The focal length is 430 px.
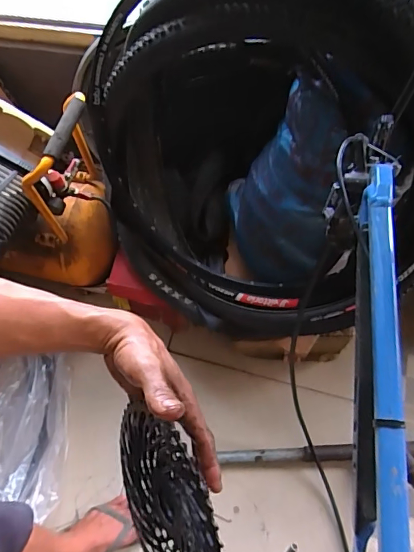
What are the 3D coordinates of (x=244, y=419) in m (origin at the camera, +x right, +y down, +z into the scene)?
(0.103, 0.385, 1.179)

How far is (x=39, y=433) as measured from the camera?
111.8cm

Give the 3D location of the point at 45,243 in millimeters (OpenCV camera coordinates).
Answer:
(-390, -79, 1042)

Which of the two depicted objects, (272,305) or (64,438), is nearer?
(272,305)

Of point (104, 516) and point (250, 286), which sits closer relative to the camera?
point (250, 286)

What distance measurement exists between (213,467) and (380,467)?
175 millimetres

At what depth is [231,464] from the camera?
1.13m

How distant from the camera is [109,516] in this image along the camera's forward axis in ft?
3.57

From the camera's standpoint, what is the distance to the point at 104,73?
0.79 meters

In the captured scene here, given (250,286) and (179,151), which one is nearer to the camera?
(250,286)

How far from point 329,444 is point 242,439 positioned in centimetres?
22.4

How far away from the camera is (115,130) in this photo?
2.975 feet

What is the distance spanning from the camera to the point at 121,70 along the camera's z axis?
78.4 cm

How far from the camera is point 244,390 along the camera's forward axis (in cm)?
121.9

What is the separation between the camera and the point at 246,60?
2.784 feet

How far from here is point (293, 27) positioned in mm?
597

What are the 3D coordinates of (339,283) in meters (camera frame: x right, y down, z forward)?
(0.258, 0.013, 0.834)

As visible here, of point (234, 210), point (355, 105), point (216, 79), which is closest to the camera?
point (355, 105)

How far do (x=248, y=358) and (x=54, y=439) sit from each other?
56.4 cm

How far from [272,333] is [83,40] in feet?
2.78

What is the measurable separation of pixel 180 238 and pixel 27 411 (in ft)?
1.89

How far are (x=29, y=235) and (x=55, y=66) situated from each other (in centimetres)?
45.9

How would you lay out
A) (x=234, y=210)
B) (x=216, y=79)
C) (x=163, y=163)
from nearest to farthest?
(x=216, y=79) < (x=234, y=210) < (x=163, y=163)
